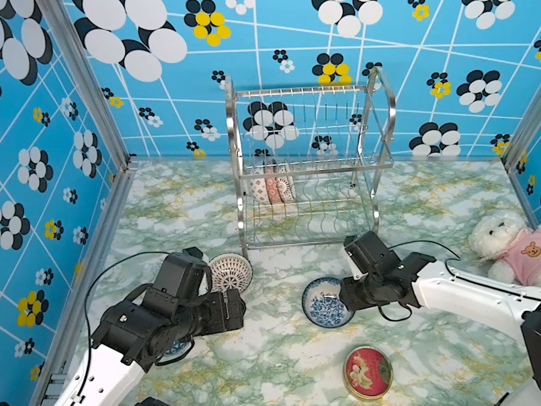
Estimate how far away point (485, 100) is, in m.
1.11
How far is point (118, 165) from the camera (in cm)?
125.1
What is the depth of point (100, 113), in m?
1.10
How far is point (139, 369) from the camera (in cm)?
49.3
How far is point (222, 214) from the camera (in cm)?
110.1
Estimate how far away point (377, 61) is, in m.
1.03
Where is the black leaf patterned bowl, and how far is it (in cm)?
(274, 196), 100.2 cm
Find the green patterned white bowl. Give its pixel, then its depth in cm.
(258, 185), 98.8 cm
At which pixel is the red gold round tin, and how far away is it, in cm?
(368, 372), 80.6 cm
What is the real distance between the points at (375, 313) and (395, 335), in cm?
6.4
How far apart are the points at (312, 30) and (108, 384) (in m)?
0.82
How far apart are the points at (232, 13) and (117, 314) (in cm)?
71.1
